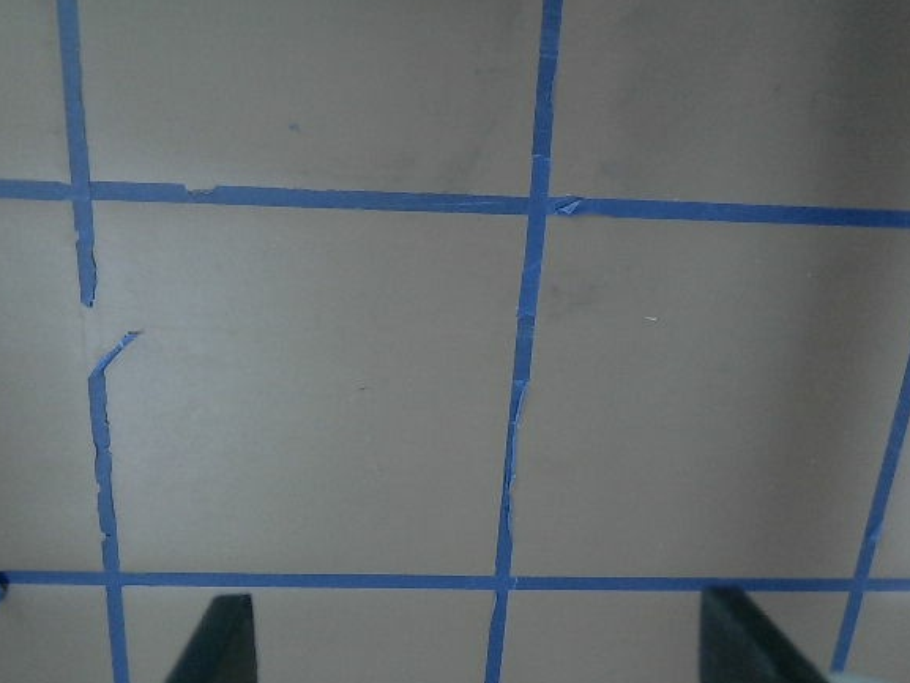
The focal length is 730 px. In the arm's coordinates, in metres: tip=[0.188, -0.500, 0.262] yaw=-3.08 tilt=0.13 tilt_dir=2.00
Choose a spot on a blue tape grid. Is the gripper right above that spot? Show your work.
Blue tape grid: at (79, 191)
Spot straight below the gripper: (419, 340)
Error right in the picture ≈ -0.179 m
Error up in the picture ≈ 0.087 m
Picture right, in the arm's axes = (cos(yaw), sin(yaw)) = (cos(-3.08), sin(-3.08)) = (-0.998, -0.062)
Picture up, in the arm's axes = (-sin(yaw), cos(yaw)) = (0.062, -0.998)
Move = error right × picture right + error up × picture up = -0.179 × (-0.998, -0.062) + 0.087 × (0.062, -0.998) = (0.184, -0.076) m
Goal = tip + move = (0.188, -0.500) + (0.184, -0.076) = (0.372, -0.576) m
Length of the move = √(0.184² + (-0.076)²) = 0.199 m
Lined up (within 0.02 m)? 0.199 ≥ 0.02, so no
